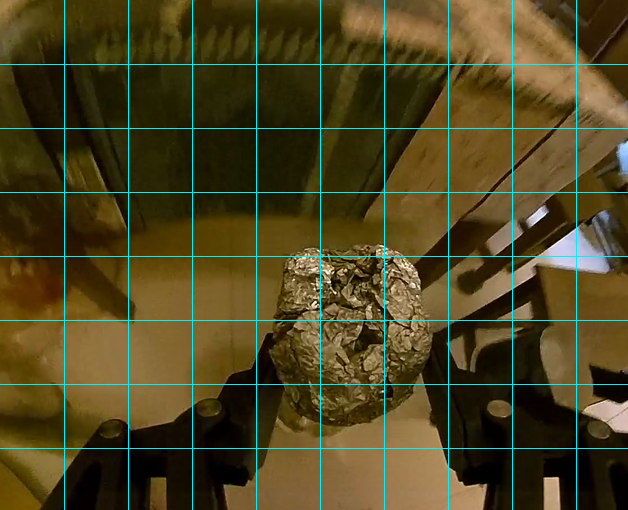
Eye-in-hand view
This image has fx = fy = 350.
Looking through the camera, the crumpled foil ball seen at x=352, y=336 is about 9 centimeters away.
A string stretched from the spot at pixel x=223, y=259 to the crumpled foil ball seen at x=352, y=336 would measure 76 centimeters.
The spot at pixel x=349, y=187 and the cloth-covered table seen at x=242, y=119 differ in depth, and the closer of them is the cloth-covered table seen at x=242, y=119.
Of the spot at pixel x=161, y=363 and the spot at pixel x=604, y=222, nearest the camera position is the spot at pixel x=161, y=363.
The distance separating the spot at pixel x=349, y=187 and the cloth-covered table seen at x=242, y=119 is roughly 12 centimeters.
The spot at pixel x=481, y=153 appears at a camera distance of 27 centimeters.
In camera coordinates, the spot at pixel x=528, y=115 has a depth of 23 centimeters.
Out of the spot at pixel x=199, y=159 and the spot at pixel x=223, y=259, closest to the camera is the spot at pixel x=199, y=159.
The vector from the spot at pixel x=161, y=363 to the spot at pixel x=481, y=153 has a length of 72 centimeters.
